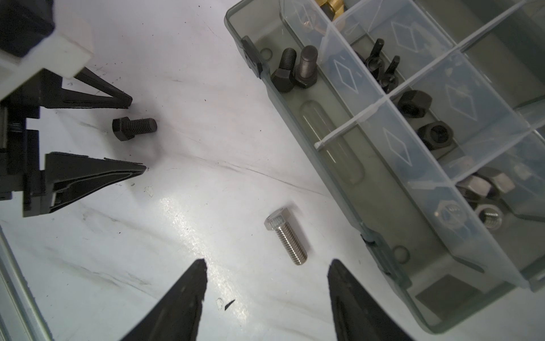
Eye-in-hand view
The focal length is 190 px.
Prompt: Gripper vs the black nuts at [414, 103] in the camera picture: move up or move down to point straight at it?
a: down
b: up
Response: b: up

Prompt: What lateral and vertical jog brings the TCP onto the line toward the silver nuts at [486, 186]?
a: 18.1 cm left, 0.3 cm up
b: 18.1 cm right, 0.3 cm up
Response: b: 18.1 cm right, 0.3 cm up

Prompt: Which way and how far, horizontally and vertically, to line the fingers up with the black bolt at [133, 128]?
a: 15.1 cm left, 2.8 cm down
b: 15.1 cm right, 2.8 cm up
c: 15.1 cm right, 2.8 cm down
d: 15.1 cm left, 2.8 cm up
Response: d: 15.1 cm left, 2.8 cm up

Prompt: fingertips to the silver bolt at [287, 238] under 20 cm?
a: No
b: Yes
Response: b: Yes

Prompt: can u tell if the black nuts at [414, 103] is left or right of gripper
a: right
b: left
Response: a: right

Prompt: How far from the camera would you say the silver nuts at [486, 186] is?
a: 41.2 cm
b: 25.6 cm
c: 15.9 cm
Response: c: 15.9 cm

Prompt: Tell me the along-axis distance from the gripper's tips to the black nuts at [414, 103].
a: 12.1 cm
b: 41.7 cm
c: 22.5 cm
d: 77.3 cm
Response: a: 12.1 cm

Prompt: How deep is the black bolt at [133, 128] relative to the fingertips, in the gripper's pointing direction?
a: 21.3 cm
b: 14.5 cm
c: 9.8 cm
Response: b: 14.5 cm

